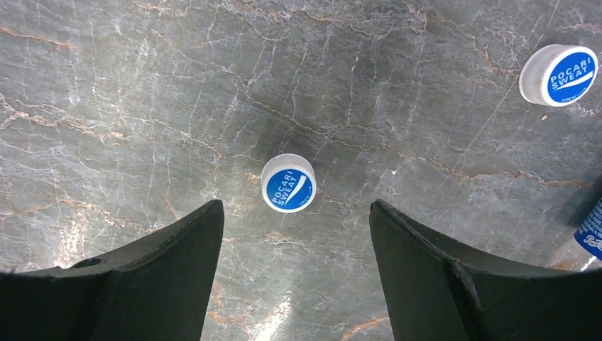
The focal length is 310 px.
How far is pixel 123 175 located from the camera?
0.166 meters

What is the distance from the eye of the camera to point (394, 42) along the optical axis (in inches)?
5.96

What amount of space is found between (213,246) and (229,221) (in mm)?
52

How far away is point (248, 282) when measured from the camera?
20.6cm

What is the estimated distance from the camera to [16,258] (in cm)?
18.0

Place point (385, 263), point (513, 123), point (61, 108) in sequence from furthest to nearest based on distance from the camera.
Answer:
point (513, 123) > point (61, 108) > point (385, 263)

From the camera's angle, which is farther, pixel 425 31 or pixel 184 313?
pixel 425 31

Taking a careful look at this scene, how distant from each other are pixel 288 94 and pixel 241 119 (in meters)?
0.028

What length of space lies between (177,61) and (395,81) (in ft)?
0.358

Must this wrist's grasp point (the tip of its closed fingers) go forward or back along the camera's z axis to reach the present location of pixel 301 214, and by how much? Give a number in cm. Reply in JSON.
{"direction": "forward", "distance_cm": 3.8}

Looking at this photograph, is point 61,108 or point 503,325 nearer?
point 503,325

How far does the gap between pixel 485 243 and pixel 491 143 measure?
76mm

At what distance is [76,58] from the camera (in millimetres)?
140

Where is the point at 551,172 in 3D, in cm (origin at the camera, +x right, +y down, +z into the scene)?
(16.1, 0.0, 19.4)

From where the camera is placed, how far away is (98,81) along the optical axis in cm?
14.5

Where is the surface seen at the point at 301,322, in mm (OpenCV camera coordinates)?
(1, 112, 227)

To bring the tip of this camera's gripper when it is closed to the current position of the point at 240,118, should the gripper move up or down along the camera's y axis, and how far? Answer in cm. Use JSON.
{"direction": "up", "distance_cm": 4.4}

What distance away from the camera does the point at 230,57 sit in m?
0.147

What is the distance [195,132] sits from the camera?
0.160 metres

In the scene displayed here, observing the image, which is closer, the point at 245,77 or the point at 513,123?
the point at 245,77

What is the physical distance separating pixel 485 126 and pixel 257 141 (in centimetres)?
13.1

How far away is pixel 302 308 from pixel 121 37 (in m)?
0.199

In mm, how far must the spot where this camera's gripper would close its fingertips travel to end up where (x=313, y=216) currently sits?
42

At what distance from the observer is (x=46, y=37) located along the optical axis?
136 mm

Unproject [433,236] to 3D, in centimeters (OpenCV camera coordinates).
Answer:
(4.2, 2.1, 9.6)

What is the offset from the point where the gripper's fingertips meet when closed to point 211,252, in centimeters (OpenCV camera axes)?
(-3.6, 1.8, -1.9)

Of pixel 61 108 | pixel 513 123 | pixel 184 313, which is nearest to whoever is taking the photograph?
pixel 184 313
